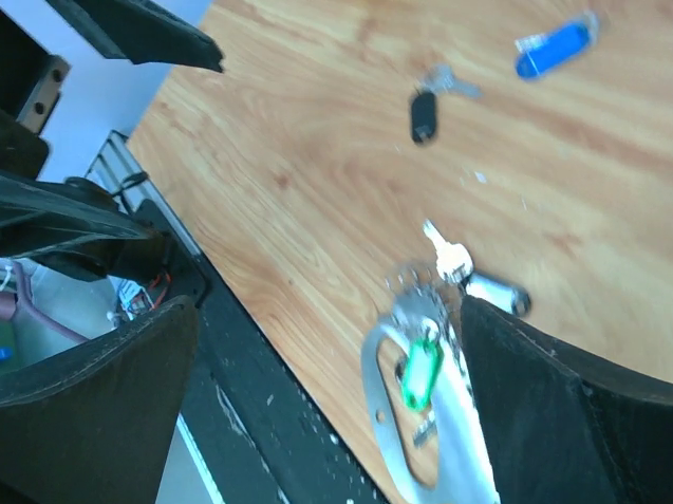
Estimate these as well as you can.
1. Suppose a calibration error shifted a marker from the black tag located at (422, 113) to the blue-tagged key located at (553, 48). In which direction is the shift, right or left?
right
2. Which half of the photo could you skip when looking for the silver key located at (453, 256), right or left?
left
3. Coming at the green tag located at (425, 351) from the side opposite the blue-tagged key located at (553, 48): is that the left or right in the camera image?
left
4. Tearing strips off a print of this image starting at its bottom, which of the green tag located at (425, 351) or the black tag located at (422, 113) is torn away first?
the green tag
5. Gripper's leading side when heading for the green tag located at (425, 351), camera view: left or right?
right
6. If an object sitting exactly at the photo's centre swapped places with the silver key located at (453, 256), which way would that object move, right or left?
right
